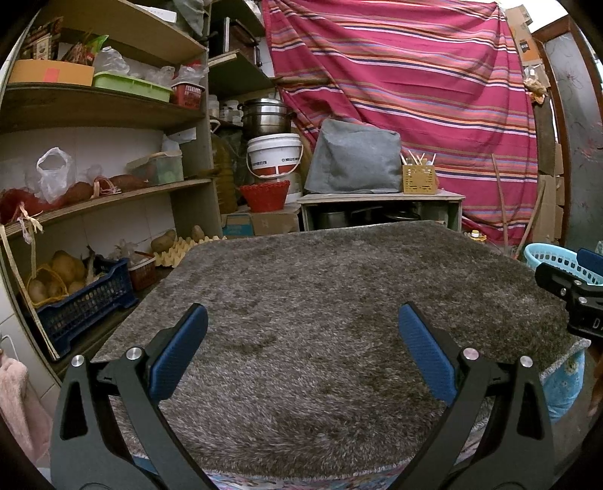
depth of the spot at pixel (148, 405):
40 millimetres
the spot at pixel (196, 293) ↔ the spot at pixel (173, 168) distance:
597 millimetres
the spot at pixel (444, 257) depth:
401 millimetres
